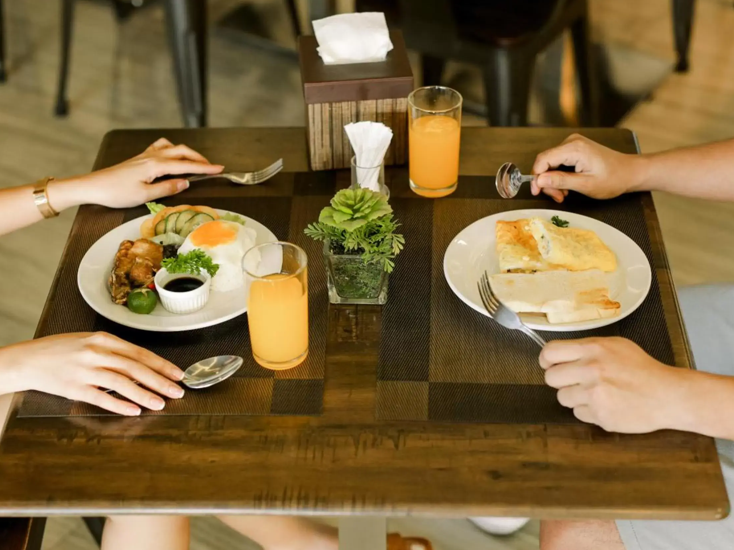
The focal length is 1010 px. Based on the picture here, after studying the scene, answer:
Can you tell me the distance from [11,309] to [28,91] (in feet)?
3.76

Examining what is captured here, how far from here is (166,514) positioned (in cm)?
110

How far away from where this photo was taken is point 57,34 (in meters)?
3.73

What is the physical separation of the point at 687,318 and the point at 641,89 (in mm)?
1910

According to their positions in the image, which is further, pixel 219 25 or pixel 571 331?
pixel 219 25

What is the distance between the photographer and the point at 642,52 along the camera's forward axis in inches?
140

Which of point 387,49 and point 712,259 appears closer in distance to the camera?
point 387,49

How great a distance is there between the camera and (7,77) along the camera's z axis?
3.51 metres

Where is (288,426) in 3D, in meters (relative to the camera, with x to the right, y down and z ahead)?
(-0.09, 0.17, 1.16)

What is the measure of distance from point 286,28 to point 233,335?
2.57 metres

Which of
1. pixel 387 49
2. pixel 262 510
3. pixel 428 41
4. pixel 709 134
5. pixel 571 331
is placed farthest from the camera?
pixel 709 134

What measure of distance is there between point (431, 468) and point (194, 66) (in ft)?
6.75

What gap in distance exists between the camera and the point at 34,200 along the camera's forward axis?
1.53 m

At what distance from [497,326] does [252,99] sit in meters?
2.25

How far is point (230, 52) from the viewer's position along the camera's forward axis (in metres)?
3.61

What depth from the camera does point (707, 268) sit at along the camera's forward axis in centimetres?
268

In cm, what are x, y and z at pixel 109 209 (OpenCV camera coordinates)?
(-39, -10, 153)

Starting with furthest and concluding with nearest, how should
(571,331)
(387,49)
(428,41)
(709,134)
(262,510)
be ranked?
(709,134)
(428,41)
(387,49)
(571,331)
(262,510)

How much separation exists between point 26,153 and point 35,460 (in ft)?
7.23

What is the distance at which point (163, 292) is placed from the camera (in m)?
1.30

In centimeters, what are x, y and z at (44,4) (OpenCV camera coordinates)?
(-126, -106, 391)

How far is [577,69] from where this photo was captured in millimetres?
2982
